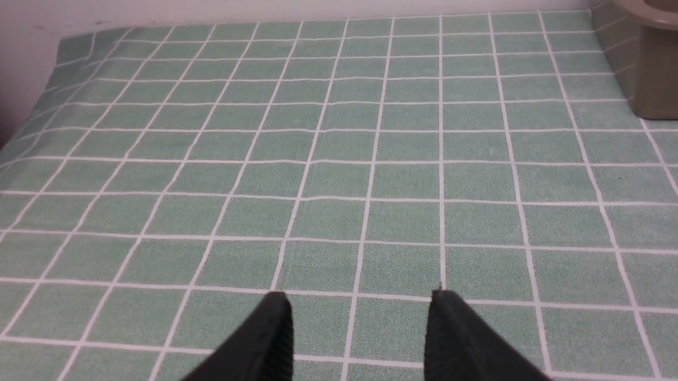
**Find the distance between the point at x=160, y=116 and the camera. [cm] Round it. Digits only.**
45

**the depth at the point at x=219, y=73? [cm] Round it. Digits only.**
50

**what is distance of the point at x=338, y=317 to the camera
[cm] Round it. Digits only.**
28

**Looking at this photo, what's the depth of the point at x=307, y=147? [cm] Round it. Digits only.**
40

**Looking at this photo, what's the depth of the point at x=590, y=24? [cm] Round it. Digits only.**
50

